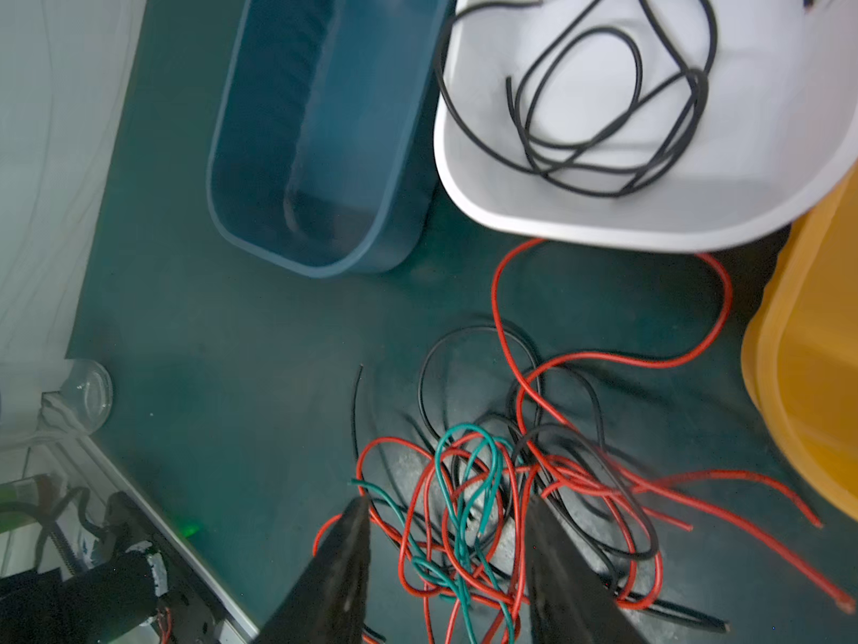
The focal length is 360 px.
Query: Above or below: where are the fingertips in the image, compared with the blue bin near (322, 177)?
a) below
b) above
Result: a)
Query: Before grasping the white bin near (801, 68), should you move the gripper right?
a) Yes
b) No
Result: a)
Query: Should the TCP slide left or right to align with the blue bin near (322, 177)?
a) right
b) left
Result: b)
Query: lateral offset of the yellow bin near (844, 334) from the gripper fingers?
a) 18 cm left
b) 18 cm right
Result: b)
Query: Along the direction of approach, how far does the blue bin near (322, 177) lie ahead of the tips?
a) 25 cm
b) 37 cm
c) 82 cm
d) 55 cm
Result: a)
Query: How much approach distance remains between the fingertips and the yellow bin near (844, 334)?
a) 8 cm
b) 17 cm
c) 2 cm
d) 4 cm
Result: a)
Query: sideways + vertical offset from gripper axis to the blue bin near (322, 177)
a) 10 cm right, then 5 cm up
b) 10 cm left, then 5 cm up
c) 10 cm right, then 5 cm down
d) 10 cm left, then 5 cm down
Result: b)
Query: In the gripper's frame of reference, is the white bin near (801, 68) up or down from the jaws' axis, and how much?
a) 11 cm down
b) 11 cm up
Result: b)
